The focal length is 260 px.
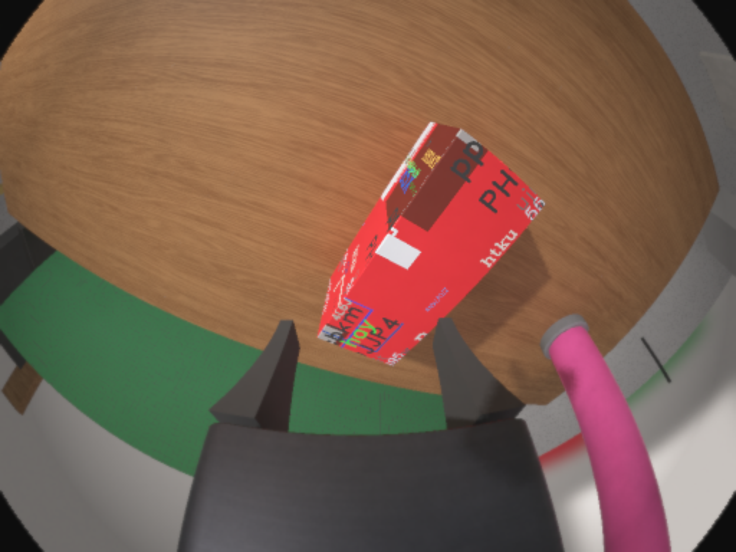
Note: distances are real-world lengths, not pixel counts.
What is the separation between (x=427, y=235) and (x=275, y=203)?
0.523ft

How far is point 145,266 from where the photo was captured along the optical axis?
29.1 cm

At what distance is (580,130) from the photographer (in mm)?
179

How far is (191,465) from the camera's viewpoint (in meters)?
0.344

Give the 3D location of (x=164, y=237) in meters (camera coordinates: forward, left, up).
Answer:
(0.265, 0.258, 0.048)

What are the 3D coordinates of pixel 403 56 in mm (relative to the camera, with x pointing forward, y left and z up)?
(164, -29, 180)

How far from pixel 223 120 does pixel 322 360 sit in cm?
34.0

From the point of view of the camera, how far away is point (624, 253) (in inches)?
10.11

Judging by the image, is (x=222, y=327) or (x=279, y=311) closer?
(x=279, y=311)

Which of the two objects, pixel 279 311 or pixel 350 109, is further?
pixel 279 311

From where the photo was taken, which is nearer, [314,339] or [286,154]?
[286,154]

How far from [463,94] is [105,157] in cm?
41.9

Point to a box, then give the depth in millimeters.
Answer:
(424,245), 165 millimeters

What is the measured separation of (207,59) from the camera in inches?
6.07

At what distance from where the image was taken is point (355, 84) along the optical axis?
17.9 cm

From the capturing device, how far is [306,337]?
0.353m

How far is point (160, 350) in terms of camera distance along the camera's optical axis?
0.493 m

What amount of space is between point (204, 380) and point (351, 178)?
0.562 meters
